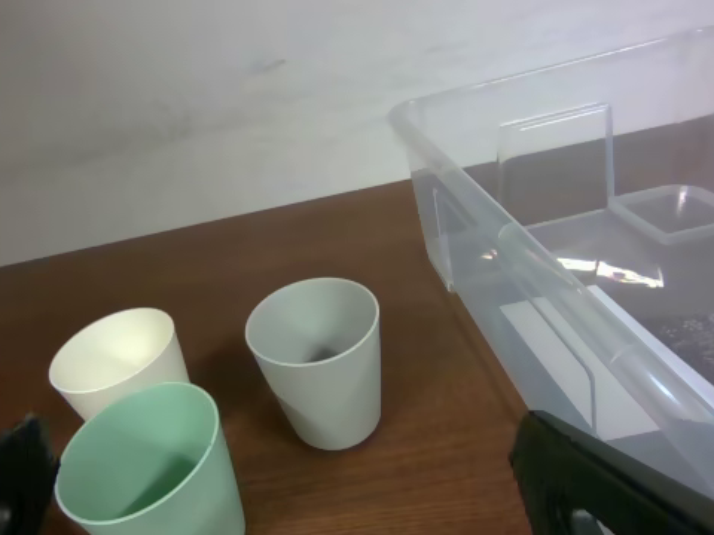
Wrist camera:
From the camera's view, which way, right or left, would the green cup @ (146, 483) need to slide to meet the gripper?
right

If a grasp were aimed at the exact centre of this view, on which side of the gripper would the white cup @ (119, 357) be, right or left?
left

